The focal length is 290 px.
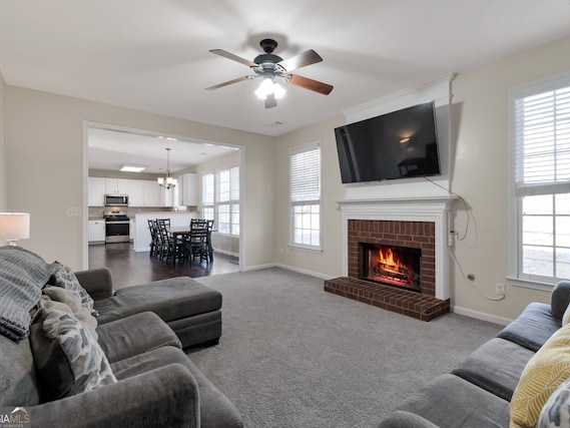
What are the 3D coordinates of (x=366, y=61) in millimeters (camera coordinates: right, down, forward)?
(842, -1580, 3043)

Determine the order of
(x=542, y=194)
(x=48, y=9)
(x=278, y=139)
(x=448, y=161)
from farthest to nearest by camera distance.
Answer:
1. (x=278, y=139)
2. (x=448, y=161)
3. (x=542, y=194)
4. (x=48, y=9)

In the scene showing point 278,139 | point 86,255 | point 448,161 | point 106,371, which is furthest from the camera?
point 278,139

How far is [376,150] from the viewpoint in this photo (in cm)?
399

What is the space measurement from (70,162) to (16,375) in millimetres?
3905

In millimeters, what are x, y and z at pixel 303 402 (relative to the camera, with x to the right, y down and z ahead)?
(114, 1187, 1855)

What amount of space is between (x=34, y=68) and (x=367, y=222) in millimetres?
4399

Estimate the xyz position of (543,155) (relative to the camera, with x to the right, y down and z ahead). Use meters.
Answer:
(2.45, -0.55, 2.77)

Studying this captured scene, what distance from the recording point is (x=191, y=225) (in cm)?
687

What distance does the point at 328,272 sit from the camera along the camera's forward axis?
16.4 feet

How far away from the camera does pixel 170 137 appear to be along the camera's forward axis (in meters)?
4.88

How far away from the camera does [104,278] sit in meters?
2.57

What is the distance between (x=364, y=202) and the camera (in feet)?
14.0

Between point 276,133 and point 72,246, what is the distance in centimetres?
389

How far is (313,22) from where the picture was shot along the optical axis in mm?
2429

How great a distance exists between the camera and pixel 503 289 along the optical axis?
3.04 m

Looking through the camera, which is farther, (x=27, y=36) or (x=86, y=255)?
(x=86, y=255)

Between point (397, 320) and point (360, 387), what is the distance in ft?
4.52

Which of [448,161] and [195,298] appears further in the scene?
[448,161]

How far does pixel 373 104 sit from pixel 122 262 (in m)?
6.36

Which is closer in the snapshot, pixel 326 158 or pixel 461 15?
pixel 461 15

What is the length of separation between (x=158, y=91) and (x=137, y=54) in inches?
35.8

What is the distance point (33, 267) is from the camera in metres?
1.72
